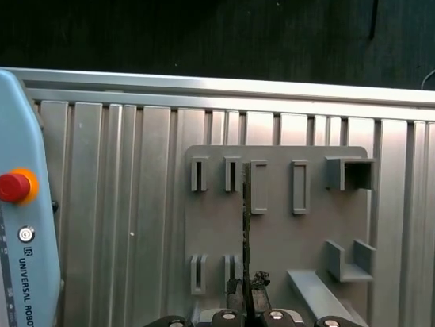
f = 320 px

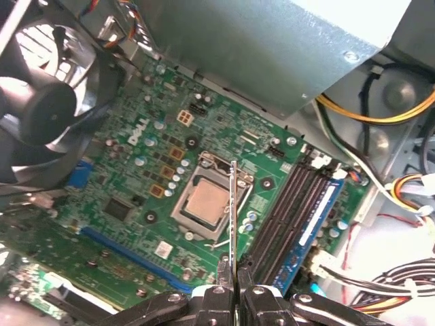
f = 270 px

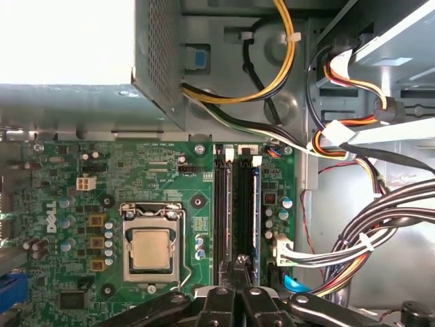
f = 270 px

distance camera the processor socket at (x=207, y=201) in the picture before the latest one 236mm
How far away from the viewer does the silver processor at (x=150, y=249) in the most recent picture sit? 221mm
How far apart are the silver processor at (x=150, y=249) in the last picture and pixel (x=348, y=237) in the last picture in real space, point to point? 151mm
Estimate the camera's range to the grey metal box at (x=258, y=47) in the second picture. 146mm
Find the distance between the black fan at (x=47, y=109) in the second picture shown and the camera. 136mm
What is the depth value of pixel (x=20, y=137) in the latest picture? 228mm
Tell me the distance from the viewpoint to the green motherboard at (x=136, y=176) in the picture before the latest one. 242mm
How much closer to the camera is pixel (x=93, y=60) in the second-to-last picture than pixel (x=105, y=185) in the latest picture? 66mm
